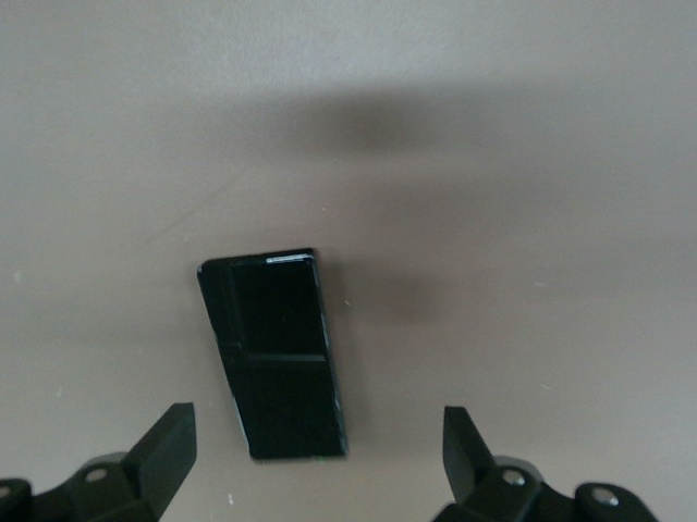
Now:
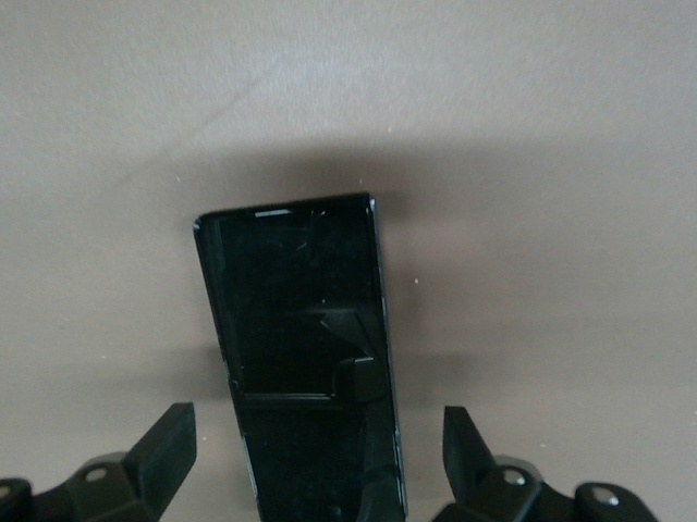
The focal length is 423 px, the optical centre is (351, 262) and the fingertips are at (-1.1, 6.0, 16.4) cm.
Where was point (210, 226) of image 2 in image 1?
[209, 273]
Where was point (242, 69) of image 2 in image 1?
[224, 172]
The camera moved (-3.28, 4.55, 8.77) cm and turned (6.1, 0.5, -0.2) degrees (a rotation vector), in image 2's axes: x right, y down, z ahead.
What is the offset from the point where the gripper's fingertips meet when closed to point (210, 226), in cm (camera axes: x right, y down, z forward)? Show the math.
In image 1: (209, 273)
Lens distortion: small
Without the rotation = (209, 273) rotated by (-6.1, -0.5, 0.2) degrees = (204, 318)
Disparity in y = 318 − 226 = 92 px
Pixels from centre = 318 − 262 = 56 px
Depth = (focal length × move down − pixels from centre × move ahead) ÷ disparity = (423 × 4.55 − 56 × 8.77) ÷ 92 = (1924.65 − 491.12) ÷ 92 = 1433.53 ÷ 92 = 15.6 cm
Right of the camera = (x − centre x) × depth ÷ focal length = (210 − 351) × 15.6 ÷ 423 = -5.2 cm
Down from the camera = (y − centre y) × depth ÷ focal length = (226 − 262) × 15.6 ÷ 423 = -1.3 cm
From the fingertips = (right, down, depth) − fingertips = (-5.2, -1.3, 15.6) − (-1.1, 6.0, 16.4) = (-4.1, -7.3, -0.8) cm
Between the fingers? no
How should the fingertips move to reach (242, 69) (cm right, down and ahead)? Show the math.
In image 1: (224, 172)
Lens distortion: small
Without the rotation = (224, 172) rotated by (-6.1, -0.5, 0.2) degrees = (222, 218)
Disparity in y = 218 − 69 = 149 px
Pixels from centre = 218 − 262 = -44 px
Depth = (focal length × move down − pixels from centre × move ahead) ÷ disparity = (423 × 4.55 − (-44) × 8.77) ÷ 149 = (1924.65 − (-385.88)) ÷ 149 = 2310.53 ÷ 149 = 15.5 cm
Right of the camera = (x − centre x) × depth ÷ focal length = (242 − 351) × 15.5 ÷ 423 = -4.0 cm
Down from the camera = (y − centre y) × depth ÷ focal length = (69 − 262) × 15.5 ÷ 423 = -7.1 cm
From the fingertips = (right, down, depth) − fingertips = (-4.0, -7.1, 15.5) − (-1.1, 6.0, 16.4) = (-2.9, -13.1, -0.9) cm
Between the fingers? no
